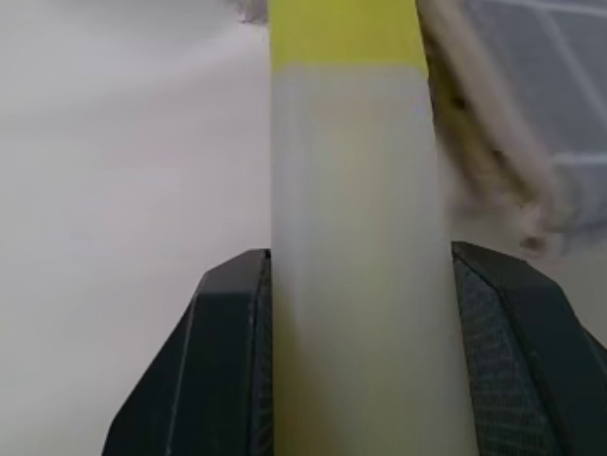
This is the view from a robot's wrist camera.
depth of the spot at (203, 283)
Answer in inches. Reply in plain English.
3 inches.
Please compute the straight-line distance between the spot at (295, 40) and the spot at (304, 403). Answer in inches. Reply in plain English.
2 inches
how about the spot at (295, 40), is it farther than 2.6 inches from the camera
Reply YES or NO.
YES.
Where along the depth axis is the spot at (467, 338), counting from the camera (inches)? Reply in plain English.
Approximately 3 inches.
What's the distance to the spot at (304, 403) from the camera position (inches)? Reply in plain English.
3 inches from the camera.
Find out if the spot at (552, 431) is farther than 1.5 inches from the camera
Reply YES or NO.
YES.
